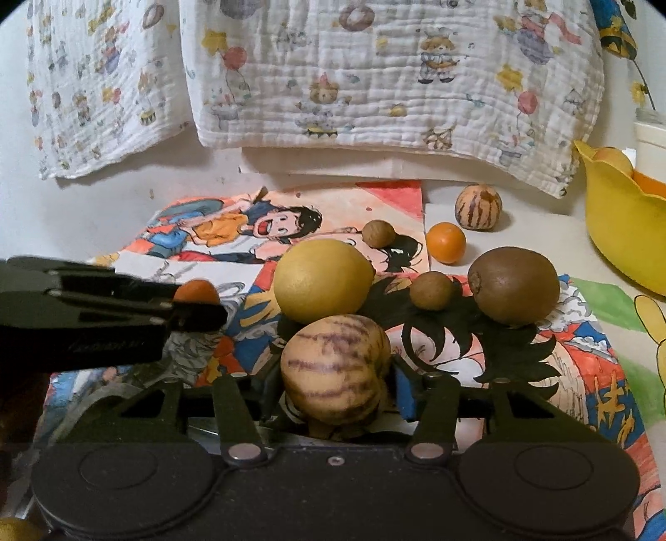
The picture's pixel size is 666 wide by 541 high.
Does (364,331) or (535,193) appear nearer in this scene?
(364,331)

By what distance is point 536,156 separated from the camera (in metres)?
0.260

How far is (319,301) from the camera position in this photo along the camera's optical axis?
179mm

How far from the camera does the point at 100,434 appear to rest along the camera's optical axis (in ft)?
0.162

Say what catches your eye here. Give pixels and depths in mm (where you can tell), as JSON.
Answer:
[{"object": "yellow bowl", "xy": [616, 233]}, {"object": "striped cream melon", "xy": [335, 374], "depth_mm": 112}, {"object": "yellow lemon", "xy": [322, 281], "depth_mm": 179}, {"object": "kiwi", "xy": [514, 285], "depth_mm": 165}]

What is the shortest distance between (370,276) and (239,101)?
233 mm

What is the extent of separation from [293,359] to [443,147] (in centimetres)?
27.4

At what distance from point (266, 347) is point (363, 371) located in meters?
0.097

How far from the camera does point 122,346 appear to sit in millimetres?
102

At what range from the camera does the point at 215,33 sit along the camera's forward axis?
0.720 ft

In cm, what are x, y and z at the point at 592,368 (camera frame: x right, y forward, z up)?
(15.7, 13.8, -5.0)

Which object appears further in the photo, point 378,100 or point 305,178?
point 305,178

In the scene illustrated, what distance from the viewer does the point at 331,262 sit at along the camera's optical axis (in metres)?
0.182

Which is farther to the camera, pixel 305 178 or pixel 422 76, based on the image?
pixel 305 178

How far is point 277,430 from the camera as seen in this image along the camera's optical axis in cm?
14.4

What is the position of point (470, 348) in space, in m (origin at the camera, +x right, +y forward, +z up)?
(0.080, 0.174, -0.037)

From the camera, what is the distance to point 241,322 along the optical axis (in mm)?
211

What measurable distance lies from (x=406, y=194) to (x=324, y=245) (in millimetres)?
196
